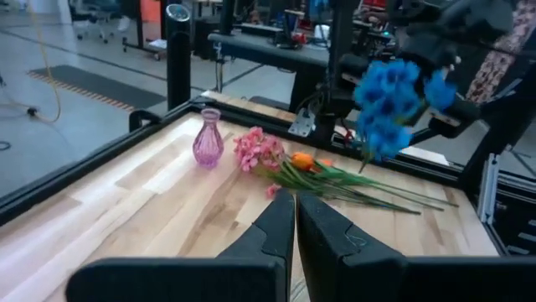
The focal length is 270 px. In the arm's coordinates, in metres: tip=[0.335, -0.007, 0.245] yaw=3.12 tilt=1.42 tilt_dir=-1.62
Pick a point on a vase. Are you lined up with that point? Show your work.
Vase: pixel (209, 142)
Where the gripper would land, going straight down: below the image
Error right in the image ≈ -0.094 m
Error up in the image ≈ 0.386 m
Image right, in the arm's axes = (cos(yaw), sin(yaw)) = (cos(3.12), sin(3.12)) = (-1.000, 0.022)
Image up, in the arm's axes = (-sin(yaw), cos(yaw)) = (-0.022, -1.000)
Move = error right * image right + error up * image up = -0.094 * (-1.000, 0.022) + 0.386 * (-0.022, -1.000) = (0.086, -0.388) m
Target = tip + move = (0.335, -0.007) + (0.086, -0.388) = (0.421, -0.395) m
Distance to move = sqrt(0.086^2 + (-0.388)^2) = 0.397 m
Lined up (within 0.02 m)? 0.397 >= 0.02, so no
